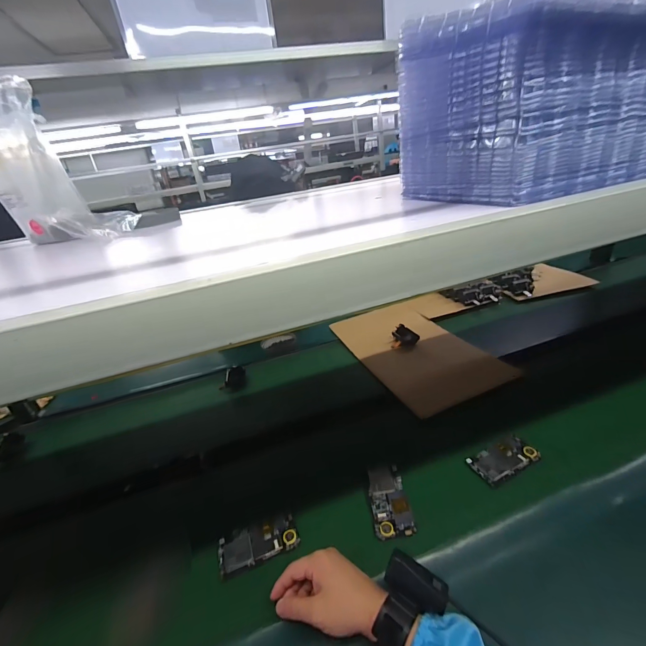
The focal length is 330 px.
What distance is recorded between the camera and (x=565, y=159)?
314 mm

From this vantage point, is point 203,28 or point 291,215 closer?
point 203,28

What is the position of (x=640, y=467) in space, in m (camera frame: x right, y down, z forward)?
(0.521, 0.238, 0.542)

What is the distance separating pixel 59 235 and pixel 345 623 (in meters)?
0.71

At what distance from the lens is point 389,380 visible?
997 millimetres

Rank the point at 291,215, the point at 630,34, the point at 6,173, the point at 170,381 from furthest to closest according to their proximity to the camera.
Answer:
the point at 291,215 > the point at 170,381 > the point at 6,173 > the point at 630,34

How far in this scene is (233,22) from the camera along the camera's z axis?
69.7 centimetres

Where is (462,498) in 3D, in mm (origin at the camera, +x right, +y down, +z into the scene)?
(240, 302, 568)

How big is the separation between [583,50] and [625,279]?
1.30m

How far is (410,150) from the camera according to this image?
0.44 m

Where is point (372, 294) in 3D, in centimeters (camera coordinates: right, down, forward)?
(8.8, -5.2, 59.1)

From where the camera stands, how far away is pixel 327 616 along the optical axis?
1.284 feet

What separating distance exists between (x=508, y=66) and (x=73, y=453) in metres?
1.10

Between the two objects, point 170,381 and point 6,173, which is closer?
point 6,173

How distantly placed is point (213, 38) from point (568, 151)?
753 mm

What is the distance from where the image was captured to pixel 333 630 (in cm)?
38.5

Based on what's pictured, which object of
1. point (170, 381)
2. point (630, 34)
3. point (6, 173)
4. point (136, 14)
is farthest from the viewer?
point (170, 381)

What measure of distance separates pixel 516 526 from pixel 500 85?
56.4 centimetres

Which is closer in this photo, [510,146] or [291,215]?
[510,146]

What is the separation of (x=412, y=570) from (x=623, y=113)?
1.740 feet

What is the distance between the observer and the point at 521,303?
1.12 m

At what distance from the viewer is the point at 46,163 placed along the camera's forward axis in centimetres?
54.5

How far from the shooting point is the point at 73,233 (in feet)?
1.74
